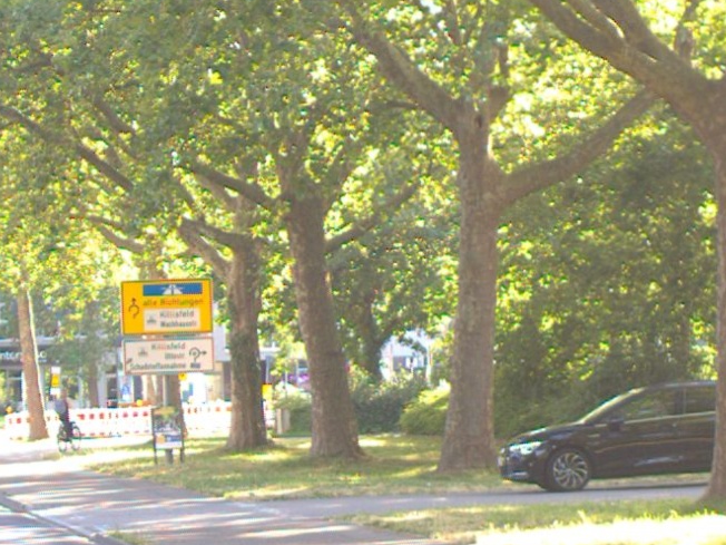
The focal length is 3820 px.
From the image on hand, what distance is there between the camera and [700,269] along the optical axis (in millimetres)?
78871

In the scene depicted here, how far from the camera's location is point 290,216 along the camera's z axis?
73934 mm

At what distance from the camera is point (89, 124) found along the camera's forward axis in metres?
73.9

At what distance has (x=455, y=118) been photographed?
202ft

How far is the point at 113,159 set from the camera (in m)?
73.3
